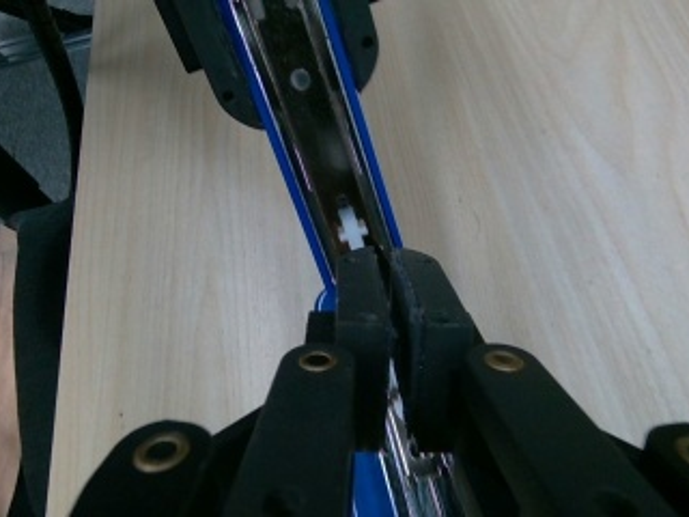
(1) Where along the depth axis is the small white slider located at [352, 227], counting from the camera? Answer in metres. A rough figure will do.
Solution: From where the picture was taken, the small white slider located at [352, 227] is about 0.11 m away.
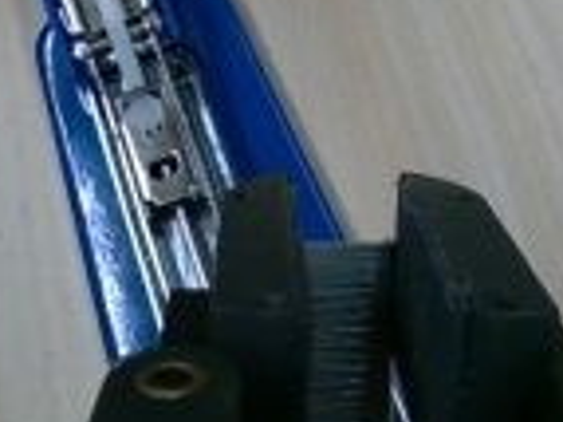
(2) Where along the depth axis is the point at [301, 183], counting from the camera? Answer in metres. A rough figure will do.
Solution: From where the picture was taken, the point at [301, 183] is about 0.19 m away.
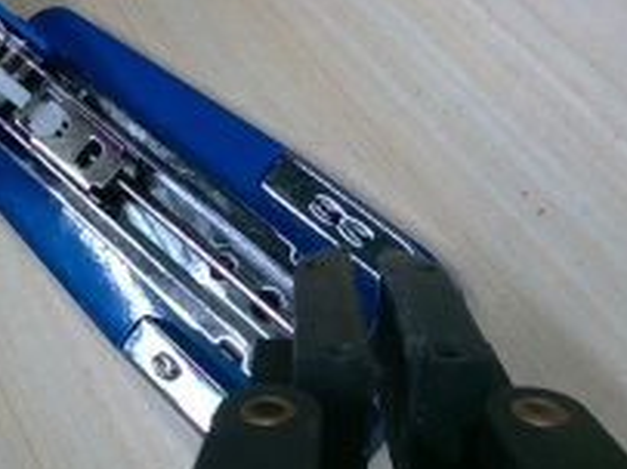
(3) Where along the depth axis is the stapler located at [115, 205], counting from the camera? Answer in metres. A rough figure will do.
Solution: From where the picture was taken, the stapler located at [115, 205] is about 0.14 m away.
